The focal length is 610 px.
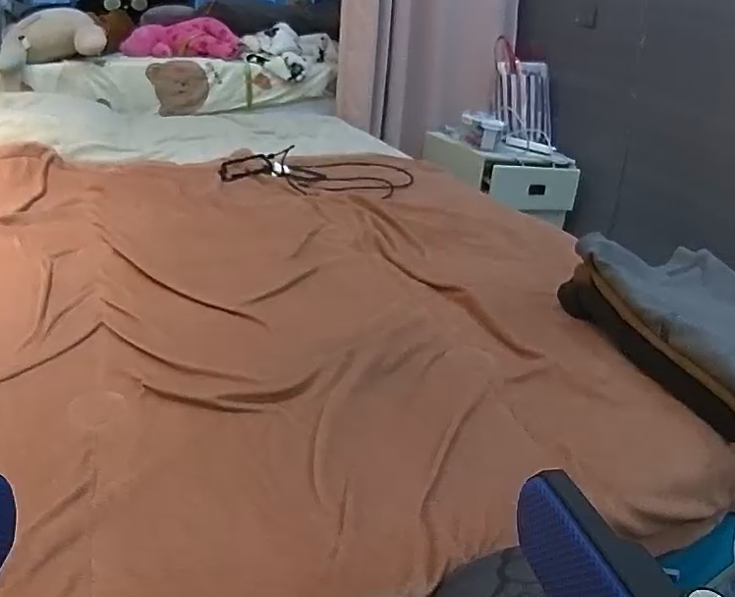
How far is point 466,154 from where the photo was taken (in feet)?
6.026

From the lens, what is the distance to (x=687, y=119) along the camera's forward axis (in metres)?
1.530

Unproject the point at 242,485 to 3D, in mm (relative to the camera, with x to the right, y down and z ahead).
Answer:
(-86, 133, 408)

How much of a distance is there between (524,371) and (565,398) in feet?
0.180

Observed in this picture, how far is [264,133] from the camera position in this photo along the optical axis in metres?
1.551

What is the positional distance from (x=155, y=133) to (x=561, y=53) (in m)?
1.399

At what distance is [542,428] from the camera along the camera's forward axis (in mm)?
525

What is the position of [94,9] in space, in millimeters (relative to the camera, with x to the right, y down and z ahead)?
(-1004, -1123, 1962)

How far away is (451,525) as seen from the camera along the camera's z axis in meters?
0.404

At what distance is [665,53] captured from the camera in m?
1.551

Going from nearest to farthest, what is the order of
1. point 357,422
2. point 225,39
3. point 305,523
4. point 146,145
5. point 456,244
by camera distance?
point 305,523 → point 357,422 → point 456,244 → point 146,145 → point 225,39

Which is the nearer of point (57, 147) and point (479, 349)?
point (479, 349)

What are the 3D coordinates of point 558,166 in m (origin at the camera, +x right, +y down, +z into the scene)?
(0.629, -0.419, 1.871)

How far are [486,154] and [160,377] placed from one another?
1.476m

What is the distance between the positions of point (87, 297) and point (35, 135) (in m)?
0.643

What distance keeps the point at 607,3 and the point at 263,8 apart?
1.187 meters

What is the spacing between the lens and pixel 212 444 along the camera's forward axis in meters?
0.446

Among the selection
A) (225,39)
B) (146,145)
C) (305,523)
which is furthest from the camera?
(225,39)

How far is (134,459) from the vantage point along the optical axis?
0.412 m

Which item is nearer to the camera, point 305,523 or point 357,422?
point 305,523

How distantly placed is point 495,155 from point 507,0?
0.670 meters

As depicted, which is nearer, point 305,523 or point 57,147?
point 305,523

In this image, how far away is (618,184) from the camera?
5.943 feet
